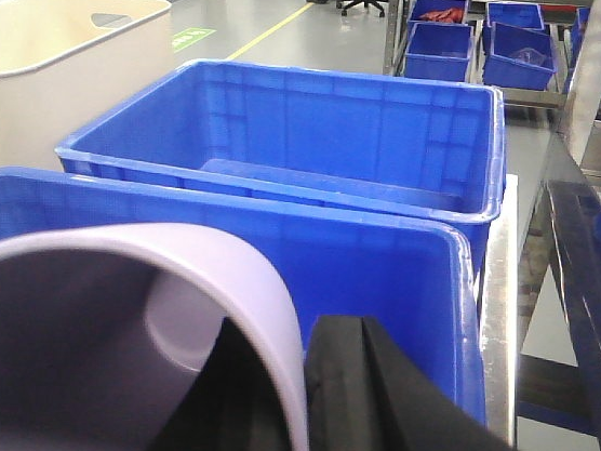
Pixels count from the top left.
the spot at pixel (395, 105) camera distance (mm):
698
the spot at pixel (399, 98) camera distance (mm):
692
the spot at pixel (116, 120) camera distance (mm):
592
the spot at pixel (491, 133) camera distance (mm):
547
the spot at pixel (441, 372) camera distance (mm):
344
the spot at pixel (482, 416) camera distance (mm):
273
